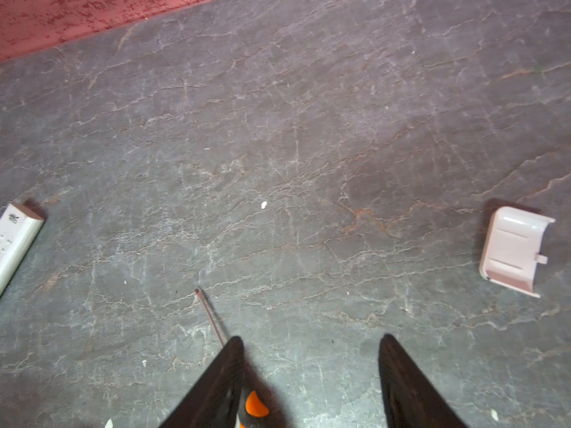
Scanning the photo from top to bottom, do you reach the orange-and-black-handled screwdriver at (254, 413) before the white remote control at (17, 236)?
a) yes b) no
b) no
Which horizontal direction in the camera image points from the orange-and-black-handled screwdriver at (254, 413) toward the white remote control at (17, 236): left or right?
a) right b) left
b) left
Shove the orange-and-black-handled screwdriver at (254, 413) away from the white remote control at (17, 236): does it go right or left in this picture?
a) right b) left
a) right
